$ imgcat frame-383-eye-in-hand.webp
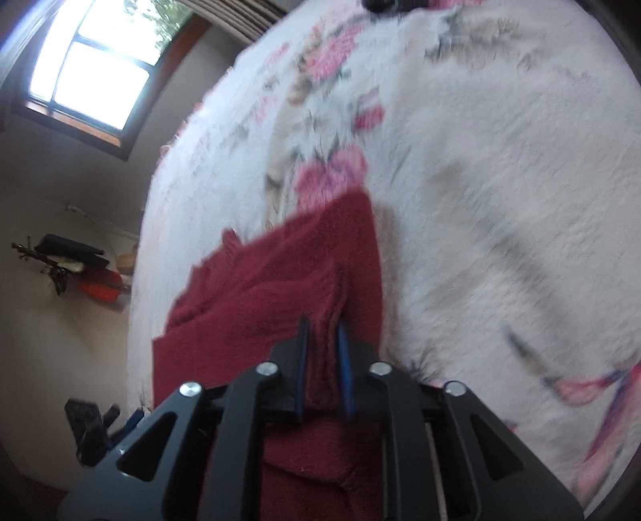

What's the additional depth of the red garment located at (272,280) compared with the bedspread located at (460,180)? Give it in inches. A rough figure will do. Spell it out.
three inches
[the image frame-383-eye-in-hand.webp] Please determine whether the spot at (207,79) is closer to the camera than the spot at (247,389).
no
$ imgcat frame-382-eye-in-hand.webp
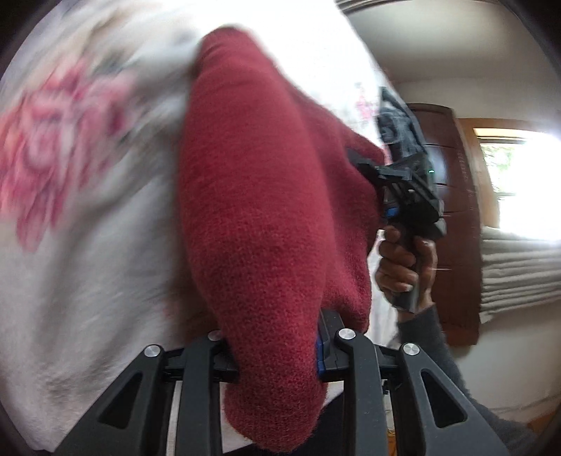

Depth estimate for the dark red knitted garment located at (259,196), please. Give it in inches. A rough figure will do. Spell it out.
three inches
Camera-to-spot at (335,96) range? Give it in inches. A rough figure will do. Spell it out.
seventeen inches
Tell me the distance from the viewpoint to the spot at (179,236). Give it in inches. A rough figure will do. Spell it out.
five inches
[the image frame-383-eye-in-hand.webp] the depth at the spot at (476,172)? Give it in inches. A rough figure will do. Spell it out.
three inches
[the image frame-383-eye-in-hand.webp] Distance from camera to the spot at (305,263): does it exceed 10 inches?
no
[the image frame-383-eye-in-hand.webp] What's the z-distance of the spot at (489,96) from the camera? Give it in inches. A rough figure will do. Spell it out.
three inches
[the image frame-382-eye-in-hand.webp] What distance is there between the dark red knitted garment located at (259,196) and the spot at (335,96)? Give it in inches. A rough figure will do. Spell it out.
twenty inches
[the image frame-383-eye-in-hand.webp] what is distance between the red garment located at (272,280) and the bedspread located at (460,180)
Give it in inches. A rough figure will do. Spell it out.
five inches
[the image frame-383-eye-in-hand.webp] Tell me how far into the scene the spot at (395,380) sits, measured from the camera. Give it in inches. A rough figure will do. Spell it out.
three inches
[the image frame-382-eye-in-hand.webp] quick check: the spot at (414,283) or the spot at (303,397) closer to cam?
the spot at (303,397)
